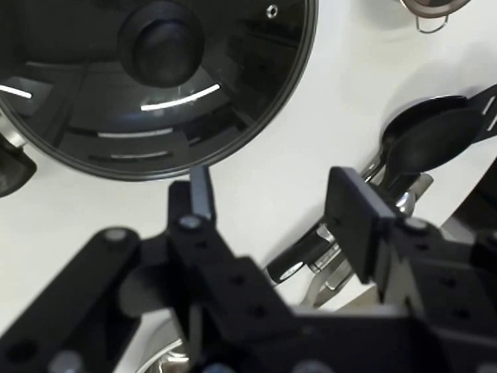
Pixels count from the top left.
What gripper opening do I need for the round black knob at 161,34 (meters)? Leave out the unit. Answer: 0.052
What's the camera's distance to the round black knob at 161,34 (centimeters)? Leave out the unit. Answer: 29.1
